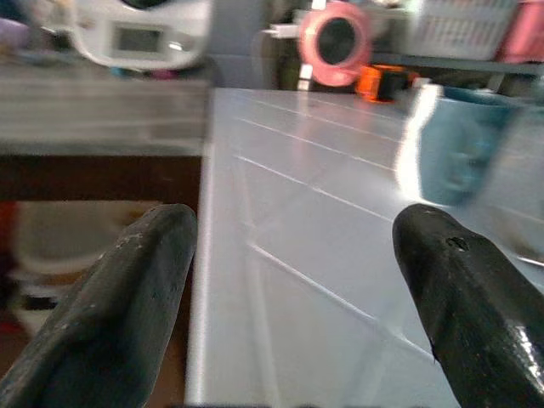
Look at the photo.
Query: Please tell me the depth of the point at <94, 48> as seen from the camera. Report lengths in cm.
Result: 69.8
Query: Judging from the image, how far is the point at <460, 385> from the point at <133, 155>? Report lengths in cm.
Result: 41.2
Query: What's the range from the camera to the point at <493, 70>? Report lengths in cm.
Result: 77.5
